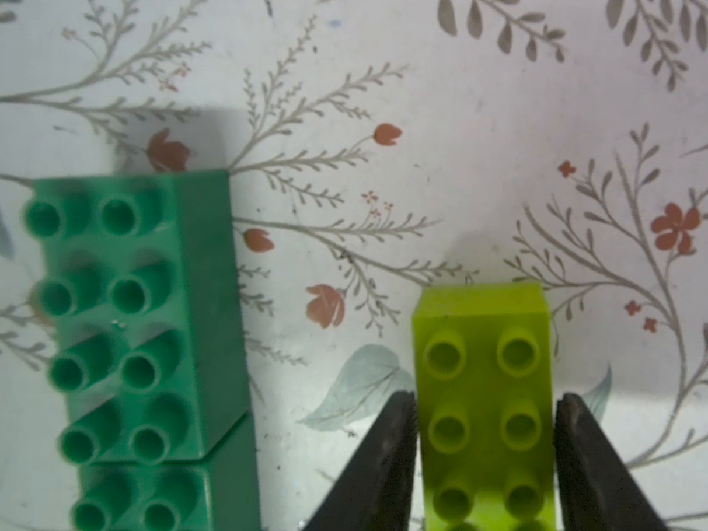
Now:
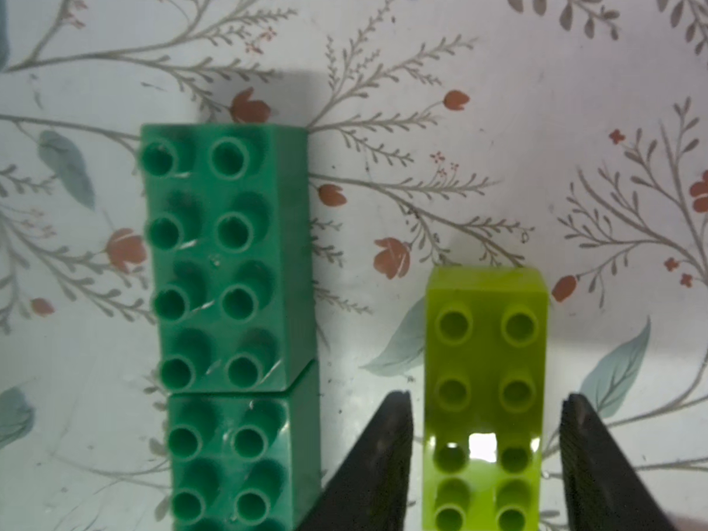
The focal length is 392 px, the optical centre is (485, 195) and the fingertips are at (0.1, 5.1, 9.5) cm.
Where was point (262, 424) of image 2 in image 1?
[174, 498]
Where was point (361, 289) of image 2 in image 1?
[294, 339]
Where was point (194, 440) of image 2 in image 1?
[101, 516]
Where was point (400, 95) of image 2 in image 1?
[326, 131]
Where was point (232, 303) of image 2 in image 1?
[132, 372]
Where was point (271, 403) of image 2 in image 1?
[187, 472]
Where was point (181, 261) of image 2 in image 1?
[85, 323]
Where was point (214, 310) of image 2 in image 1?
[115, 379]
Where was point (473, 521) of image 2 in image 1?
out of view
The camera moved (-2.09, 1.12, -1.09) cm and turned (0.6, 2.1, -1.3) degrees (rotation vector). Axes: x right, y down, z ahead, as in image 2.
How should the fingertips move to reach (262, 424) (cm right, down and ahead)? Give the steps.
Match in image 1: (174, 498)
Lens distortion: small
Without the rotation = (174, 498) rotated by (-0.6, -2.1, 1.3) degrees = (140, 507)
Disparity in x = 140 − 262 = -122 px
Pixels from centre = 140 − 485 = -345 px
Depth = (focal length × move right − pixels from centre × move ahead) ÷ disparity = (392 × (-2.09) − (-345) × (-1.09)) ÷ (-122) = (-819.28 − 376.05) ÷ (-122) = -1195.33 ÷ (-122) = 9.8 cm
Right of the camera ≈ -5.6 cm
Down from the camera ≈ 5.4 cm
From the fingertips = (right, down, depth) − fingertips = (-5.6, 5.4, 9.8) − (0.1, 5.1, 9.5) = (-5.7, 0.3, 0.3) cm
If I closed now, would that point be between the fingertips? no
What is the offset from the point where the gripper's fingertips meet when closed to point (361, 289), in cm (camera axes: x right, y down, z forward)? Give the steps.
Match in image 1: (294, 339)
Lens distortion: small
Without the rotation = (294, 339) rotated by (-0.6, -2.1, 1.3) degrees = (272, 342)
Disparity in x = 272 − 361 = -89 px
Pixels from centre = 272 − 485 = -213 px
Depth = (focal length × move right − pixels from centre × move ahead) ÷ disparity = (392 × (-2.09) − (-213) × (-1.09)) ÷ (-89) = (-819.28 − 232.17) ÷ (-89) = -1051.45 ÷ (-89) = 11.8 cm
Right of the camera = (x − centre x) × depth ÷ focal length = (361 − 485) × 11.8 ÷ 392 = -3.7 cm
Down from the camera = (y − centre y) × depth ÷ focal length = (289 − 195) × 11.8 ÷ 392 = 2.8 cm
From the fingertips = (right, down, depth) − fingertips = (-3.7, 2.8, 11.8) − (0.1, 5.1, 9.5) = (-3.8, -2.3, 2.3) cm
If I closed now, would that point be between the fingertips? no
